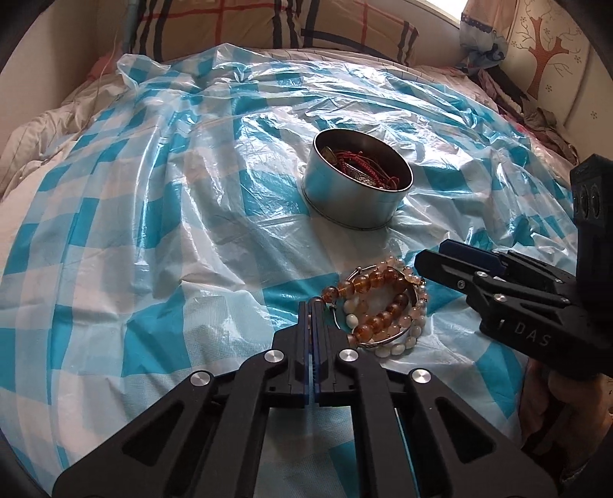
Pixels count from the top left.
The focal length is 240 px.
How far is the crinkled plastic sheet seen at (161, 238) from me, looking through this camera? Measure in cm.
Roughly 16cm
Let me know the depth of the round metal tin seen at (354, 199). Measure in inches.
Roughly 7in
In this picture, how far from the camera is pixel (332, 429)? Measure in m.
Roughly 0.08m
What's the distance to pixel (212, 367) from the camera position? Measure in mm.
Roughly 102mm
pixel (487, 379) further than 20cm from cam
No
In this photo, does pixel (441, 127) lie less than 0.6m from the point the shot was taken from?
Yes
